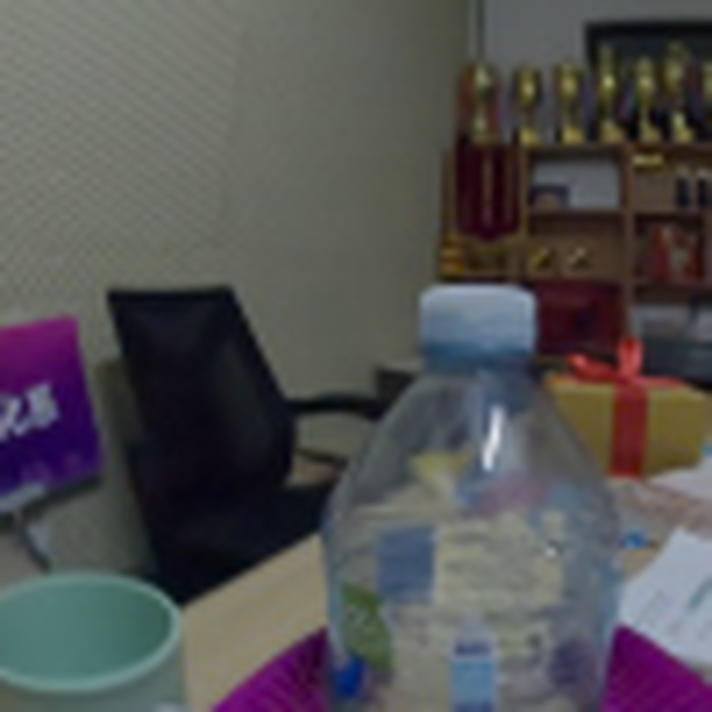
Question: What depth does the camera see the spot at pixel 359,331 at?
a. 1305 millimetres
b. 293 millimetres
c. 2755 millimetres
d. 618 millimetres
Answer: c. 2755 millimetres

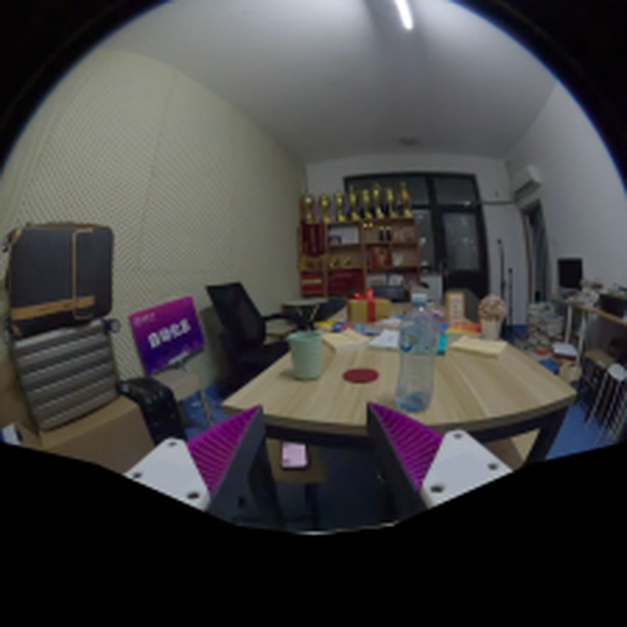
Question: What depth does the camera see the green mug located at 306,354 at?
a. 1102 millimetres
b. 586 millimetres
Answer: b. 586 millimetres

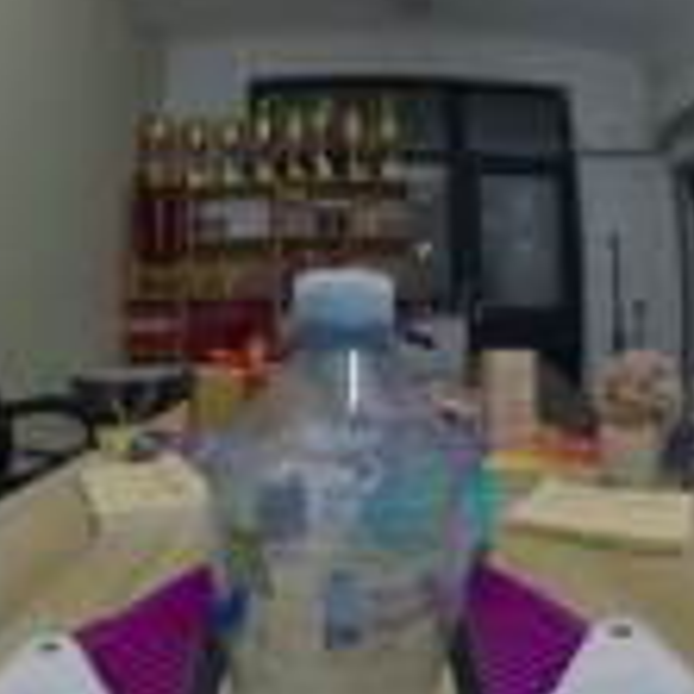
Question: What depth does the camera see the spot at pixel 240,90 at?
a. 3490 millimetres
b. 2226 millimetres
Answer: a. 3490 millimetres

